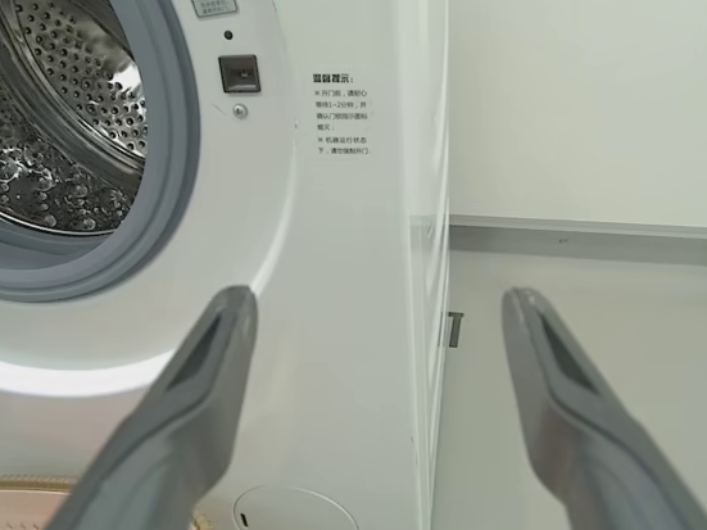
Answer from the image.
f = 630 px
Of the spot at x=352, y=3 and the spot at x=68, y=28, which one is farther from the camera?
My answer is the spot at x=68, y=28.

From where this photo was taken, how far away is the spot at x=114, y=329? No need to be exact.
46 centimeters.

In this picture, how far from the camera is the spot at x=619, y=525? No need to be exact.
Its depth is about 7 centimeters.

Guess how far the spot at x=208, y=412 is from the lens. No need to be exact.
Estimated at 8 centimeters.

Is the spot at x=592, y=189 in front of the spot at x=222, y=16, as seen from the camera?
No.

